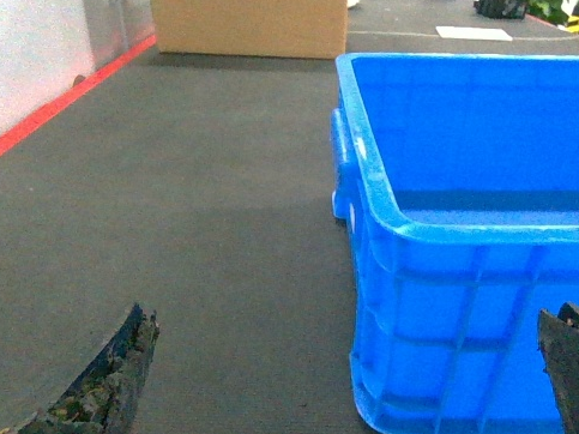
### Which is at a greater distance from the camera, point x=41, y=323 or point x=506, y=315?
Point x=41, y=323

### What's the range from the camera to point x=513, y=74? (in metres)
0.496 m

### Could you estimate how far point x=538, y=170 is from the camera? (in metres)
0.554 m

### Point x=362, y=355 — depth? (in metres)
0.330 m

### Let me know the depth of point x=113, y=5. (in metres)
1.169 m

### For this image, determine the depth of point x=271, y=387. (in metres)
0.356 m

